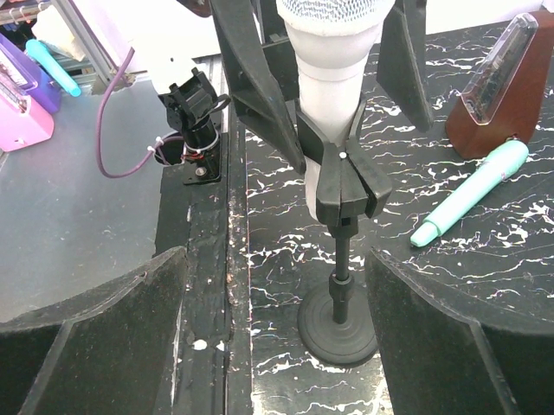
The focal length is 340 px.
Depth of the white microphone at (333, 34) from the viewer?
Options: 0.134 m | 0.048 m | 0.029 m | 0.081 m
0.134 m
Can you tell me the distance from the gripper's fingers to the round-base stand at (347, 345)?
Options: 1.271 m | 2.546 m | 0.635 m | 0.317 m
0.317 m
Would you say the white microphone at (333, 34) is left or right of the gripper?
Options: right | left
right
